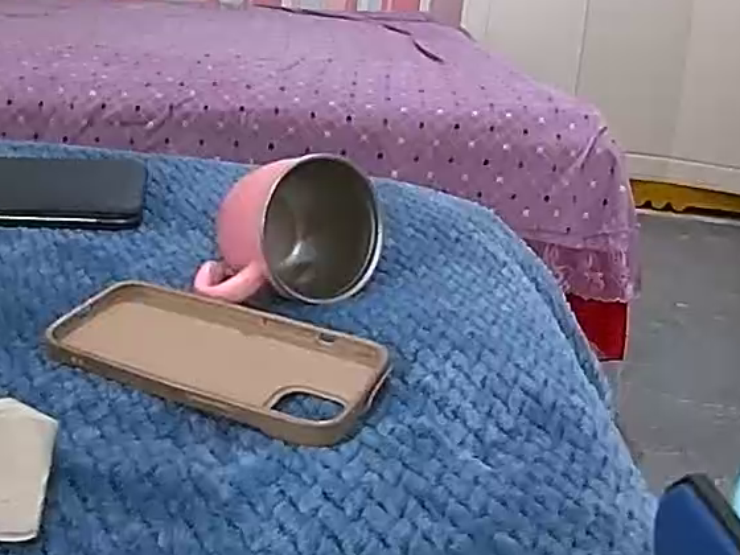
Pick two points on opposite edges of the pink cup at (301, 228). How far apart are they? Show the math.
Real size ≈ 9.0 cm
Edges: (217, 227), (380, 230)
Size in pixels = sqrt((380 - 217)^2 + (230 - 227)^2) = 163 px
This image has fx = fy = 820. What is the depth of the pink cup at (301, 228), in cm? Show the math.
Depth = focal length * real size / size in pixels = 820 * 9.0 / 163 = 45.3 cm
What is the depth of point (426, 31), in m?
2.275
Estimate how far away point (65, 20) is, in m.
1.878
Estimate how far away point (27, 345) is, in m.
0.364
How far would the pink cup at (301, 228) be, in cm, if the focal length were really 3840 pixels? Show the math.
Depth = focal length * real size / size in pixels = 3840 * 9.0 / 163 = 212.0 cm
